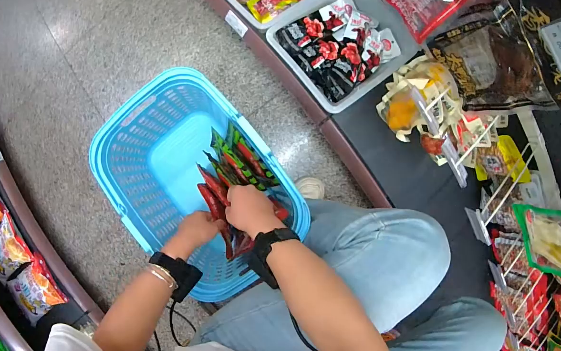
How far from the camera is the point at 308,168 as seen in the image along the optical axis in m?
0.841

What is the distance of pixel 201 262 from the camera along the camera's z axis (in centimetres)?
65.3

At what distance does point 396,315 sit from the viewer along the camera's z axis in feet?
1.139

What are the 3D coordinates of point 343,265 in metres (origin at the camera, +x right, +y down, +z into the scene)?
(0.087, 0.120, 0.377)

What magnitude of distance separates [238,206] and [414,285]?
0.952ft

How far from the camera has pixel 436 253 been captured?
13.24 inches

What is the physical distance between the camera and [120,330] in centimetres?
29.3

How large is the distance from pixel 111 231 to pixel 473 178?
108.3 cm

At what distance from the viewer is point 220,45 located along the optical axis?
802 millimetres

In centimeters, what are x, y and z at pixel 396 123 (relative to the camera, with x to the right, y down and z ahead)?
(24.3, -11.0, 57.8)

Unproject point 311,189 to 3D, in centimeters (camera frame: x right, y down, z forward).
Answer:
(8.2, 3.6, 77.9)

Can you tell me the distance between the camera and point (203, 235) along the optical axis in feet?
1.604

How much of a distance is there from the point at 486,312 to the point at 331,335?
371mm

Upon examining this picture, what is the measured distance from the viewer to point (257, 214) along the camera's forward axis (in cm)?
44.5

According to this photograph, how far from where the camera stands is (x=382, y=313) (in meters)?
0.340

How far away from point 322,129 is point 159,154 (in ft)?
1.471

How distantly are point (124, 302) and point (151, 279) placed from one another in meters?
0.057

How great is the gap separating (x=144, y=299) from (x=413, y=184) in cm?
69.9
